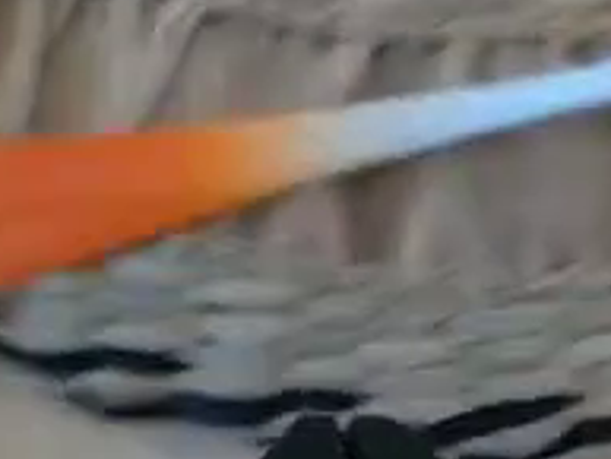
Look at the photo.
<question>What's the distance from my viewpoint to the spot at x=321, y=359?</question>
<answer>15.0 centimetres</answer>
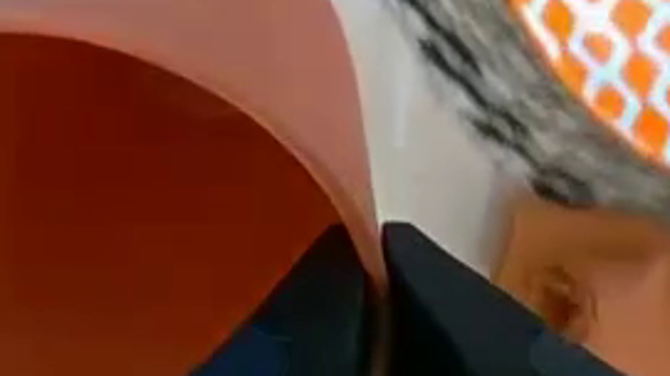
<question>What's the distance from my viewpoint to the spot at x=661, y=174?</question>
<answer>22.2 centimetres</answer>
